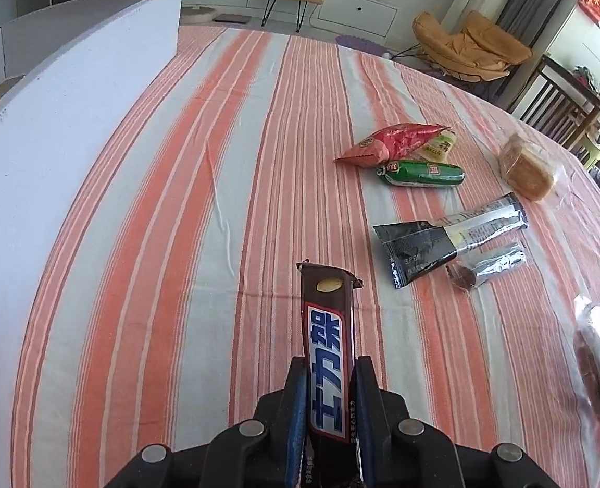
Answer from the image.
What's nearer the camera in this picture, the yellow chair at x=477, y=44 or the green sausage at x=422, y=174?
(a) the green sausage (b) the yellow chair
a
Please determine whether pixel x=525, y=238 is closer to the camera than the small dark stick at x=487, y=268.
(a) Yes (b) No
b
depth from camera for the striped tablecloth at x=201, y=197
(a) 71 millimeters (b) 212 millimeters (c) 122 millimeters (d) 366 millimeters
b
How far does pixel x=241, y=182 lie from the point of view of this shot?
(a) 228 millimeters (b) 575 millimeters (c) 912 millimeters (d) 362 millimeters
a
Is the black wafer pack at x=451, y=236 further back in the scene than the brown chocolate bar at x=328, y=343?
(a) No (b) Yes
b
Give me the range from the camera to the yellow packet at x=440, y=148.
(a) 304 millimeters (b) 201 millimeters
a
